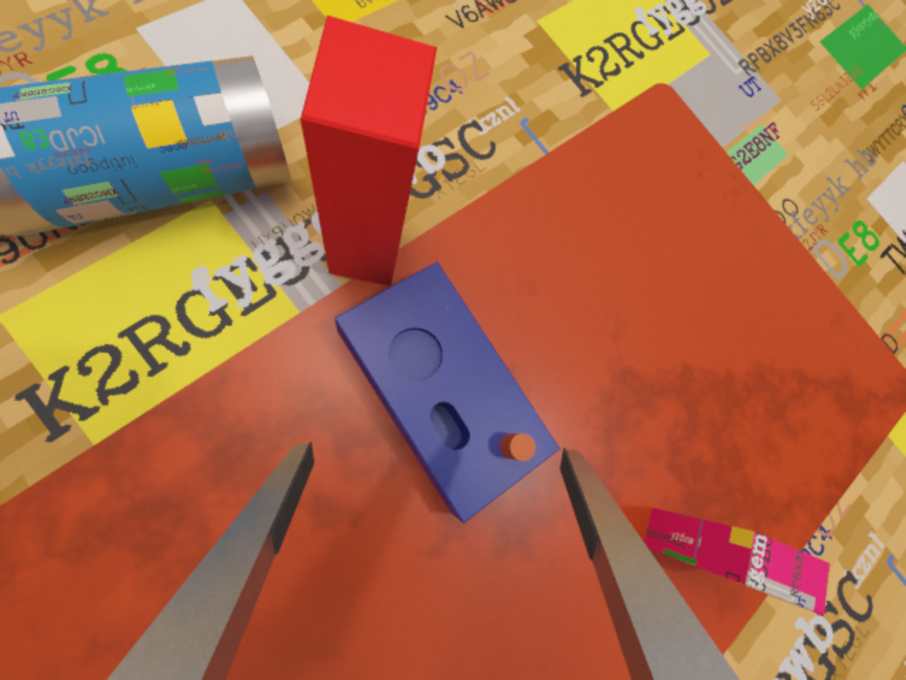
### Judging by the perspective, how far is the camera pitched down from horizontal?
About 73 degrees.

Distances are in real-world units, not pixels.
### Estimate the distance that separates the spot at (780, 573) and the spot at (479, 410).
About 118 mm.

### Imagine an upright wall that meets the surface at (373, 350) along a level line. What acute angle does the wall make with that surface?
About 90 degrees.

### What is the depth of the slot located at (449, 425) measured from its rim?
About 16 mm.

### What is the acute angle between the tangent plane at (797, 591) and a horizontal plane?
About 0 degrees.

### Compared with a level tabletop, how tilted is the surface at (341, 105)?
About 0 degrees.

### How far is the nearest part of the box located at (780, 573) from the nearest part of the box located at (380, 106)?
About 162 mm.

